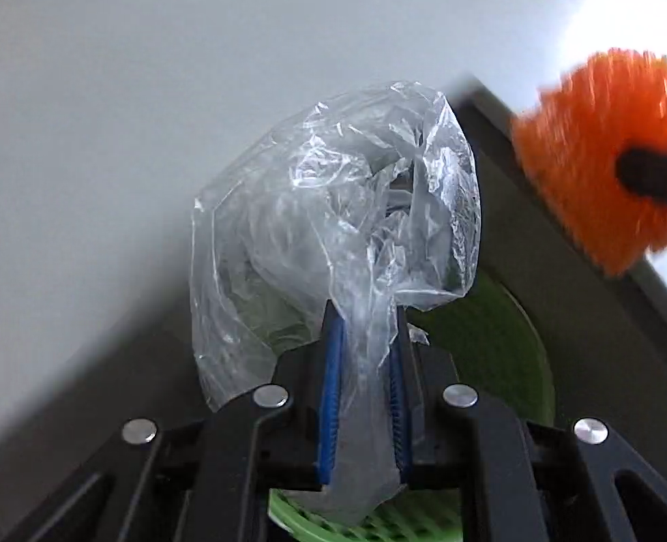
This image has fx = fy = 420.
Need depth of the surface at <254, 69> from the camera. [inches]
7.9 in
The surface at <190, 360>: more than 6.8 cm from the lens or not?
Yes
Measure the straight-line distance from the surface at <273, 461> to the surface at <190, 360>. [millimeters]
98 mm
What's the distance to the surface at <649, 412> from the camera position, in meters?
0.266 m
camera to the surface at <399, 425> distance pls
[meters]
0.080 m
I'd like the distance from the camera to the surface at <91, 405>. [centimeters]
14.6 cm
